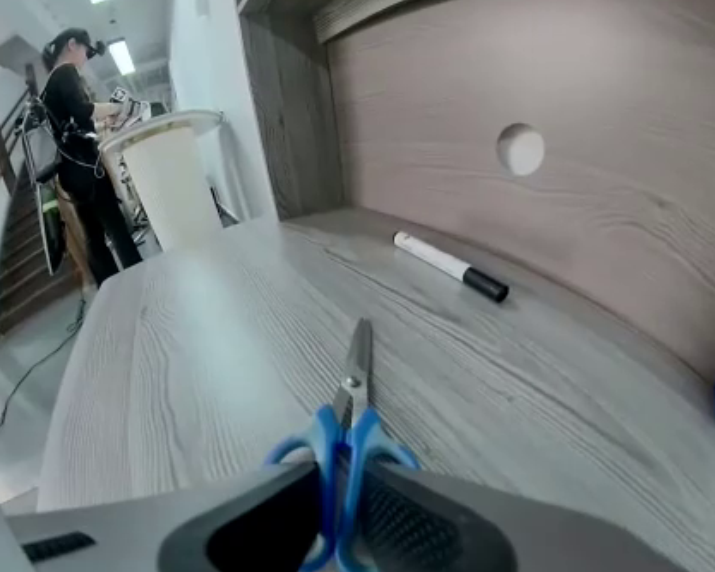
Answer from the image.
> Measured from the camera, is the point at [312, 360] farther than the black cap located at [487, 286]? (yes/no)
no
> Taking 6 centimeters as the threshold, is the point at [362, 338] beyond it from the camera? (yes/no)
yes
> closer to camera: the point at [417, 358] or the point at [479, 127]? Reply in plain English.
The point at [417, 358] is the nearer one.
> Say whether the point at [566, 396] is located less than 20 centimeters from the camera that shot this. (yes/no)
yes
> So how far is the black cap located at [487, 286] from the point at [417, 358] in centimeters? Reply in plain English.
7.8 centimeters
